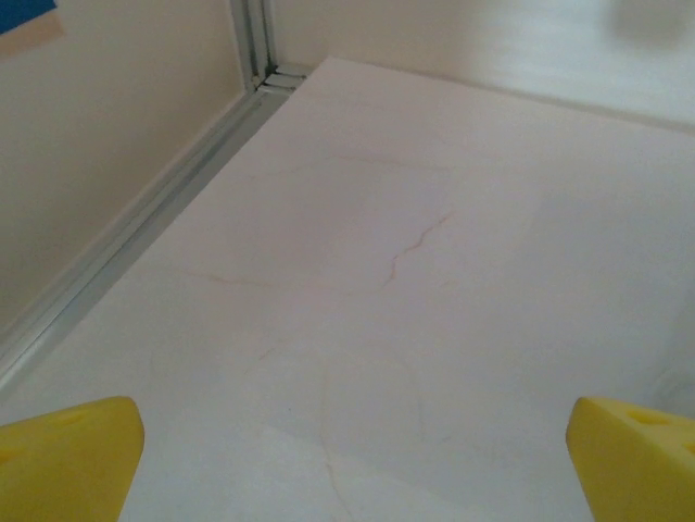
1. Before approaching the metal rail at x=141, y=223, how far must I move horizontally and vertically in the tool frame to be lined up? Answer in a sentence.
Go 18.0 centimeters left and 5.7 centimeters down.
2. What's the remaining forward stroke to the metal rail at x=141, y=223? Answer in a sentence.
That'd be 27.1 centimeters.
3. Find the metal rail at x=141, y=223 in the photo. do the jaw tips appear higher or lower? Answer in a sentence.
In the photo, the jaw tips appear lower than the metal rail at x=141, y=223.
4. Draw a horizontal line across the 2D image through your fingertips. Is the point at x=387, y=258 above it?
Yes.
